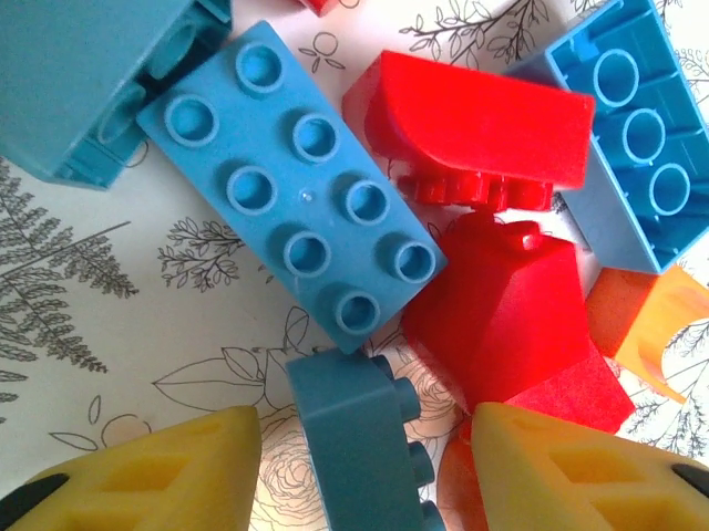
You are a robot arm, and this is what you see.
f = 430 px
Query: To back off from the light blue eight-stud brick @ <294, 211>, should the gripper slide right or left?
Result: right
Query: To put the dark blue brick @ <355, 437> at the light blue eight-stud brick @ <294, 211>, which way in the frame must it move? Answer with up or down.
Result: up
